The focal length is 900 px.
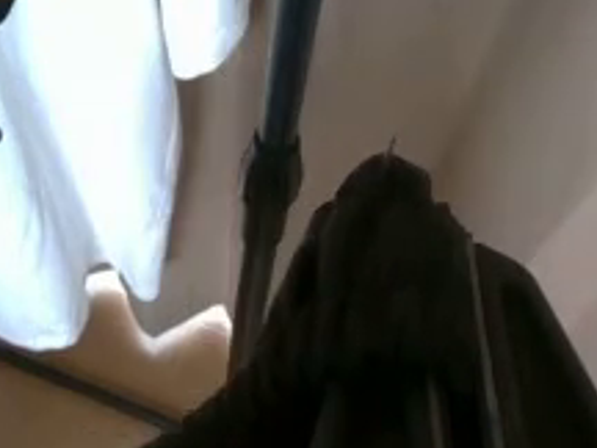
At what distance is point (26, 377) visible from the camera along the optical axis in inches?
48.63

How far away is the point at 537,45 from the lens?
65.6cm

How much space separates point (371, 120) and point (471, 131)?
8.8 centimetres

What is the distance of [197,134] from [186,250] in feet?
0.881

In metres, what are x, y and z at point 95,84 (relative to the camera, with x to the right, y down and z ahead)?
(-0.147, -0.101, 0.680)

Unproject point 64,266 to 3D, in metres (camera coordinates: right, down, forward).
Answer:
(-0.211, 0.040, 0.832)

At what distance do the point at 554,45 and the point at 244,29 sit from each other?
219 millimetres

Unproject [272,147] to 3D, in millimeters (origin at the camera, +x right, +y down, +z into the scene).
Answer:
(-12, -39, 465)

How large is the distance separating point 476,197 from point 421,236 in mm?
719

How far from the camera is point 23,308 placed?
2.824ft

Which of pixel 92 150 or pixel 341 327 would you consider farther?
pixel 92 150

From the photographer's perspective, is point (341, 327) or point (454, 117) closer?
point (341, 327)

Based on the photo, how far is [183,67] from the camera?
65.0 centimetres

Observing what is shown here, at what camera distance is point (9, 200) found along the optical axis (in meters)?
0.711

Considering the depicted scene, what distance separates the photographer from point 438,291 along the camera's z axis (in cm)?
10.6

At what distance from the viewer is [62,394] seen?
1.230 metres

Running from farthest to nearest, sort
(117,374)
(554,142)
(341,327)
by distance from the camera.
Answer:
(117,374) → (554,142) → (341,327)

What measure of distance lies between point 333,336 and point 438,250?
0.059 feet

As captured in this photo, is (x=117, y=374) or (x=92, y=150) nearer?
(x=92, y=150)

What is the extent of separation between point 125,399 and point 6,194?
1.943 ft

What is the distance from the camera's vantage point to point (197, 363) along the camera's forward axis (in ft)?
4.204

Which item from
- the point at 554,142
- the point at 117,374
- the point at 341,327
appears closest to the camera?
the point at 341,327

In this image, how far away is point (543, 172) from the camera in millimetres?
711
